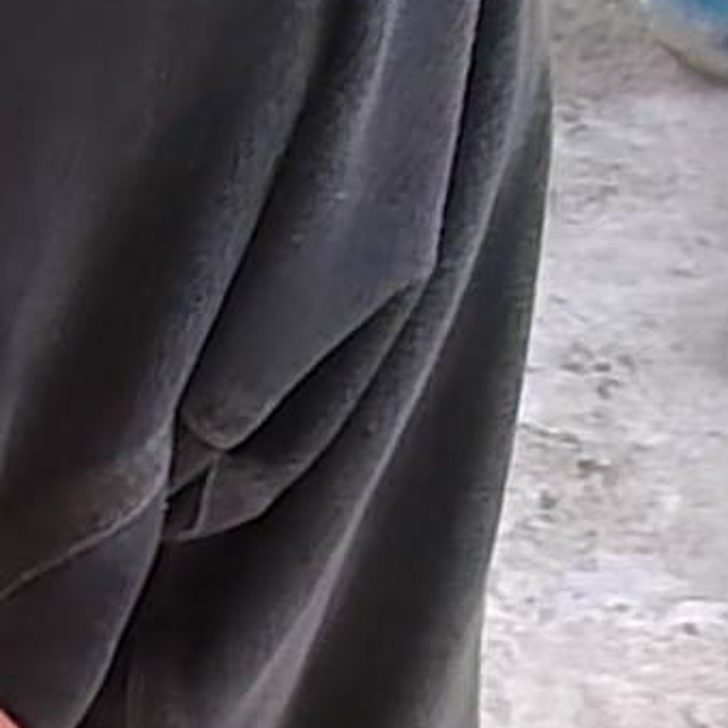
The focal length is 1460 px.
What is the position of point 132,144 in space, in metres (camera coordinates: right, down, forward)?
(-0.035, -0.033, 0.221)

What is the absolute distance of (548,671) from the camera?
0.682 metres

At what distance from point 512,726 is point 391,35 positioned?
494 millimetres

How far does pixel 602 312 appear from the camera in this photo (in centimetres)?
85.4

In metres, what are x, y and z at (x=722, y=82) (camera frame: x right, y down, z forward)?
(0.248, -0.195, 0.994)

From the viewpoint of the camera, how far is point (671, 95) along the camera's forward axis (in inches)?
38.93

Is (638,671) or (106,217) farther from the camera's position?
(638,671)

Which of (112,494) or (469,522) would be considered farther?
(469,522)

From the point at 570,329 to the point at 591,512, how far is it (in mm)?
133

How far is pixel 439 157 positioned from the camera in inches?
9.42

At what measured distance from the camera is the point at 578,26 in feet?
3.492

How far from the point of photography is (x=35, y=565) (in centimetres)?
25.4

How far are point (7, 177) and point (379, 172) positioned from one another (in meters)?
0.057

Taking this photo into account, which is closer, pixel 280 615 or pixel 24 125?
pixel 24 125

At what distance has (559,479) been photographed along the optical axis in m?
0.763

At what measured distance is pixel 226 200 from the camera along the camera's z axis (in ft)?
0.736

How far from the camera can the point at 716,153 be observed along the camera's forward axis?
3.098 feet

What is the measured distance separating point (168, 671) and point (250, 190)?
11.2 centimetres

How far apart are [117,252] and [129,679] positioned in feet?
0.343

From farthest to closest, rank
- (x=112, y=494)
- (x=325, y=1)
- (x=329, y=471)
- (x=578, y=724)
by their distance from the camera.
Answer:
(x=578, y=724) → (x=329, y=471) → (x=112, y=494) → (x=325, y=1)

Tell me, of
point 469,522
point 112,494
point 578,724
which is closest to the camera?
point 112,494

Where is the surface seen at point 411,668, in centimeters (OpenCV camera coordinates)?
(1.1, 7.1, 34.5)

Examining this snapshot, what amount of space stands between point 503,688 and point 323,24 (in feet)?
1.652
